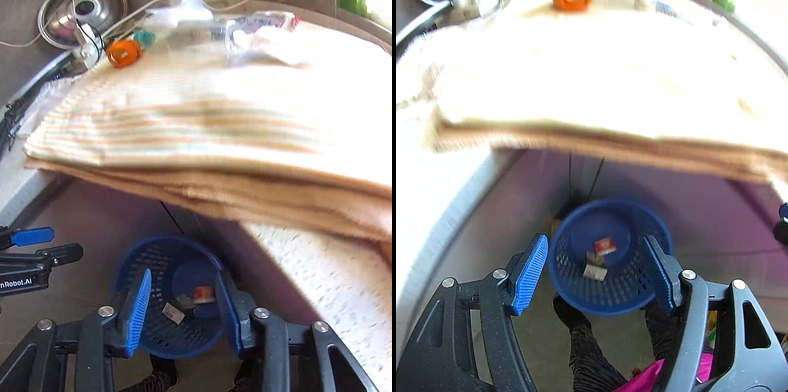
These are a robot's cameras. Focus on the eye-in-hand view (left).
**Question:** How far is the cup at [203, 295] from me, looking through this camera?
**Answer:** About 52.3 centimeters

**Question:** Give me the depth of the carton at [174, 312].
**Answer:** About 47.9 centimeters

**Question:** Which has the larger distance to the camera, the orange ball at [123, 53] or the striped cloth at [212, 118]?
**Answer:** The orange ball

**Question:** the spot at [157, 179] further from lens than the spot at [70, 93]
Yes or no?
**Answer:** No

